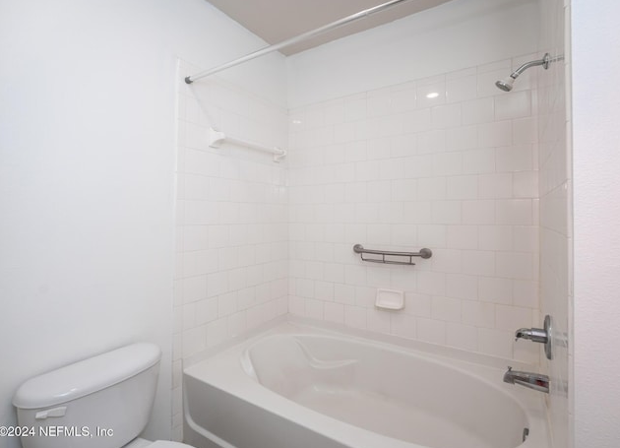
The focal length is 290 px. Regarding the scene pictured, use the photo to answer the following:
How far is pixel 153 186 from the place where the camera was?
143 centimetres

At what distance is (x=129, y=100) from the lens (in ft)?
4.37

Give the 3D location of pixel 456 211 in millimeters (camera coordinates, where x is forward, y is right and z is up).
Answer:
(1674, 843, 74)

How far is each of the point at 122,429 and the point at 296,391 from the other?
3.49ft

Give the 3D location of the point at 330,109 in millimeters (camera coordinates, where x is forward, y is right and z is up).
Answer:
(2112, 147, 830)

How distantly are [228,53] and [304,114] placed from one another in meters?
0.66

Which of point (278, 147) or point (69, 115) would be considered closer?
point (69, 115)

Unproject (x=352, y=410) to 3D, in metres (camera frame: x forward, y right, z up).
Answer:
(1.77, 0.26, -1.13)

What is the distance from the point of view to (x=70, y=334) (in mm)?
1143

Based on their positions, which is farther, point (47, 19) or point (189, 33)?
point (189, 33)

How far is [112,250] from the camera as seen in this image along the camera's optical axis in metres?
1.27

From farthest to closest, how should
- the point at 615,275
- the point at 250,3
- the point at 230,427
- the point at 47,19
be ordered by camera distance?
the point at 250,3 → the point at 230,427 → the point at 47,19 → the point at 615,275

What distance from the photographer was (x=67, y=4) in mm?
1137

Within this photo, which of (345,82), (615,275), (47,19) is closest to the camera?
(615,275)

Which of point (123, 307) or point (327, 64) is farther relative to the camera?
point (327, 64)

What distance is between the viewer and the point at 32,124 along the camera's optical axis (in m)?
1.05

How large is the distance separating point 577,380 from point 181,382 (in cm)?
164

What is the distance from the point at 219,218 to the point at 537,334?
1579 mm

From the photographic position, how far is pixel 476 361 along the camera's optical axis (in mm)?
1624

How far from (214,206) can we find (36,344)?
3.13 feet

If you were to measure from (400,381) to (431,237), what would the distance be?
2.94ft

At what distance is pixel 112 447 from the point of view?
107 centimetres

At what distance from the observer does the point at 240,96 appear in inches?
74.3
